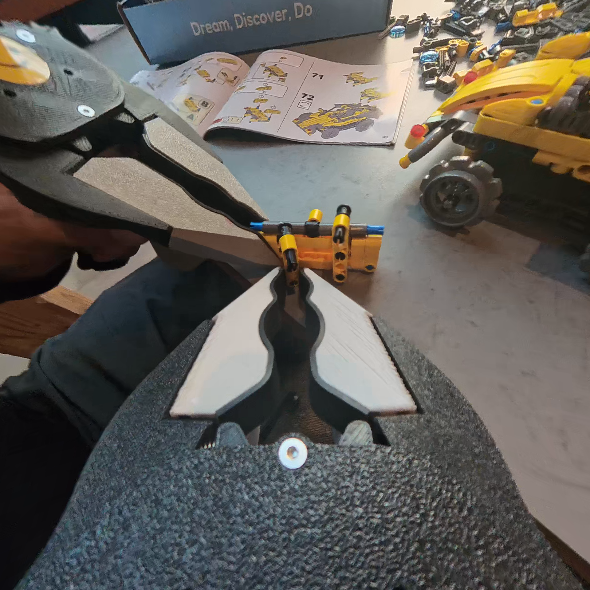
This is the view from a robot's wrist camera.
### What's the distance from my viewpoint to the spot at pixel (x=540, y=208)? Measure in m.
From where the picture was taken, the spot at pixel (x=540, y=208) is about 0.127 m away.

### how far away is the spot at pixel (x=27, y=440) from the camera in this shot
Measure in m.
The camera depth at the spot at pixel (x=27, y=440) is 0.209 m.

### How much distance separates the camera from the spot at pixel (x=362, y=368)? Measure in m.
The camera sees the spot at pixel (x=362, y=368) at a depth of 0.075 m.

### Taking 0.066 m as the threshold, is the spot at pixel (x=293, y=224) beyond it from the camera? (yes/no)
Yes

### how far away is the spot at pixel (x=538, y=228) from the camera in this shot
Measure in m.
The estimated depth of the spot at pixel (x=538, y=228) from the camera is 0.140 m.

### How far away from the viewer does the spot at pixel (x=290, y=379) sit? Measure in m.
In this image, the depth of the spot at pixel (x=290, y=379) is roughly 0.131 m.

